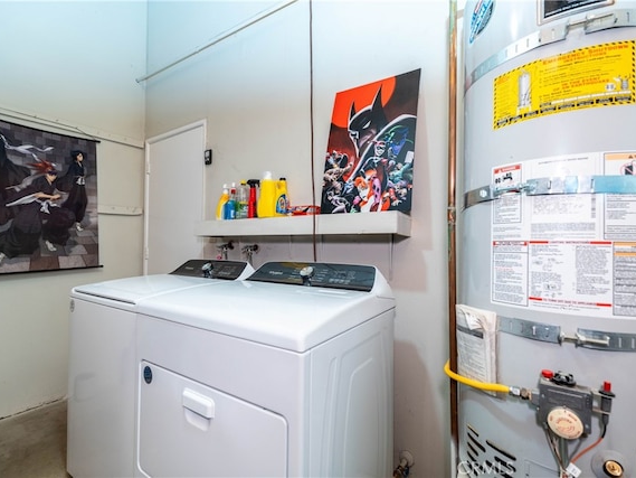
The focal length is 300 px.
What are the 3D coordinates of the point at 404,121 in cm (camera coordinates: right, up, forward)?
(41, 57, 145)

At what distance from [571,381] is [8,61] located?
11.6 feet

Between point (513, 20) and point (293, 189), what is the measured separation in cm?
123

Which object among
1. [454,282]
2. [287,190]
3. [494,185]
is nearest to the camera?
[494,185]

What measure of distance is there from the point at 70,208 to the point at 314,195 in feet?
6.57

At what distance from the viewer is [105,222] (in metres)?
2.53

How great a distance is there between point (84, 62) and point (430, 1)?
2.68 metres

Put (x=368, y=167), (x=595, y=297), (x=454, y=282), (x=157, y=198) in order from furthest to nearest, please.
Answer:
(x=157, y=198) → (x=368, y=167) → (x=454, y=282) → (x=595, y=297)

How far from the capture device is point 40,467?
1644mm

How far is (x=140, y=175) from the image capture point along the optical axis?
2.78 m

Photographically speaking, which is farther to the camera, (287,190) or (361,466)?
(287,190)

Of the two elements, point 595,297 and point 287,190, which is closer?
point 595,297

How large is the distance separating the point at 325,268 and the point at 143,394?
0.87 m

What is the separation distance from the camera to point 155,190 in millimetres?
2680

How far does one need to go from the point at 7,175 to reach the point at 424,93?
271 cm

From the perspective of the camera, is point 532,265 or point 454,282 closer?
point 532,265

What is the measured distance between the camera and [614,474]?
0.76 metres

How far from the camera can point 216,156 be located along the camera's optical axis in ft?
7.39

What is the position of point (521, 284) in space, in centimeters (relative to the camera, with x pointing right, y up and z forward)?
(58, -13, 87)

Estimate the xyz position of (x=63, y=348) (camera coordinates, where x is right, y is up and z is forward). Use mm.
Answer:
(-2027, -867, 2293)

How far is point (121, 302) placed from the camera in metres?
1.17

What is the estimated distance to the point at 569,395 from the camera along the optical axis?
0.78m

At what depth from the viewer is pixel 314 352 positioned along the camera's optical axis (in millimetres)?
771
